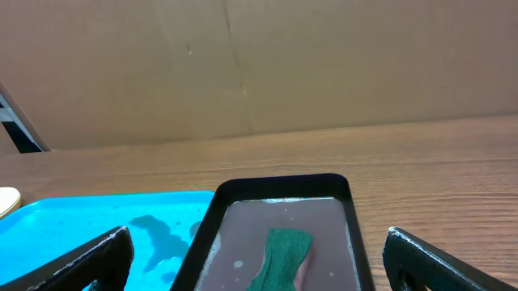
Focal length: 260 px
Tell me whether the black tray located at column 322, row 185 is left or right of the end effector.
right

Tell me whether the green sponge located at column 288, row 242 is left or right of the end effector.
right

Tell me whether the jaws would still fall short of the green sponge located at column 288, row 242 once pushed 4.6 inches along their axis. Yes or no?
yes

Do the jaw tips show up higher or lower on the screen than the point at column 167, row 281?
higher

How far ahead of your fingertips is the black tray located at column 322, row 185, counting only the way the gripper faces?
25 centimeters

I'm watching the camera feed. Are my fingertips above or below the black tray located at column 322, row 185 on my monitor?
below

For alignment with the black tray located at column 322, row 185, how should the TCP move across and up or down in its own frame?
right 9 centimeters, down 14 centimeters

